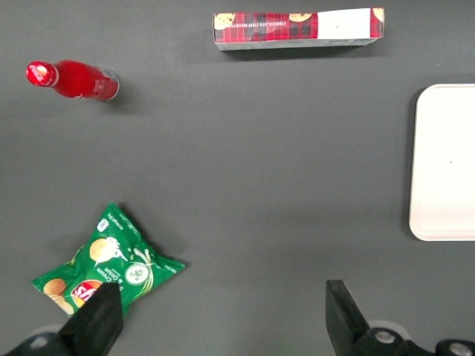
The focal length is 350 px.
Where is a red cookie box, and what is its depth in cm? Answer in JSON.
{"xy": [298, 29], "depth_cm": 47.8}
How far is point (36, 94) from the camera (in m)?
0.58
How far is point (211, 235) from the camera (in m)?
0.63
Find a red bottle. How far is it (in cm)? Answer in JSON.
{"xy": [73, 81], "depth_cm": 43.1}
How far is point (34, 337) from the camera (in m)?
0.11
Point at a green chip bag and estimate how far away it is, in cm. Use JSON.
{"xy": [108, 264], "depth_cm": 59.3}
